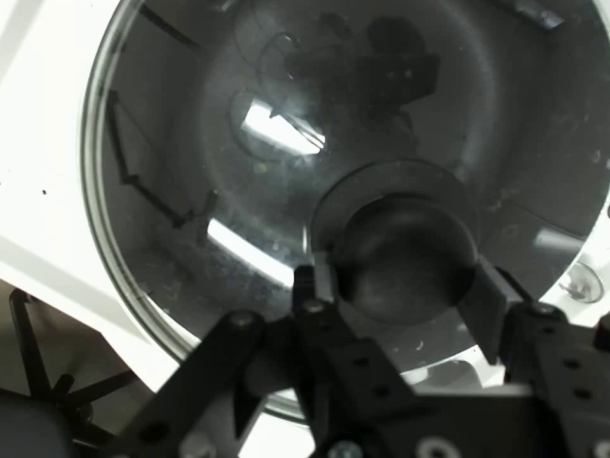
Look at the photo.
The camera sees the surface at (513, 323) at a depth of 0.125 meters.
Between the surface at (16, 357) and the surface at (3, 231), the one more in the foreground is the surface at (3, 231).
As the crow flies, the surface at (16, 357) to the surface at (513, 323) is 1.766 meters.
